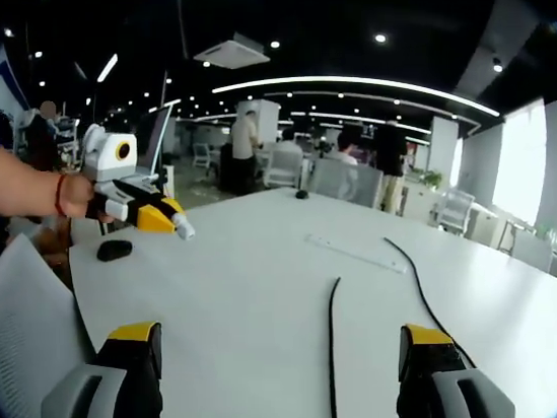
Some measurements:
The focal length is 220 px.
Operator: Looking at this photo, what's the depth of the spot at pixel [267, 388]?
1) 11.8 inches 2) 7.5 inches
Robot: 2) 7.5 inches
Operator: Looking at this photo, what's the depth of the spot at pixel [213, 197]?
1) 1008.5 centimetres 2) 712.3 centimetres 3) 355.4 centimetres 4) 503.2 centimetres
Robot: 3) 355.4 centimetres
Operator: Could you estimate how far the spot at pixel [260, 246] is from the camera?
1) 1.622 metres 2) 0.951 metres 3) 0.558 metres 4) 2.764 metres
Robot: 3) 0.558 metres
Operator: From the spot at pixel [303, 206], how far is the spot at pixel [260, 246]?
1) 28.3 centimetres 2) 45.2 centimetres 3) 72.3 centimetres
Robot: 2) 45.2 centimetres
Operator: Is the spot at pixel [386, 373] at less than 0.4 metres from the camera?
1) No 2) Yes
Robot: 2) Yes
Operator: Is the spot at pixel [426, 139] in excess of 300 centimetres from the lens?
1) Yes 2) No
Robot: 1) Yes
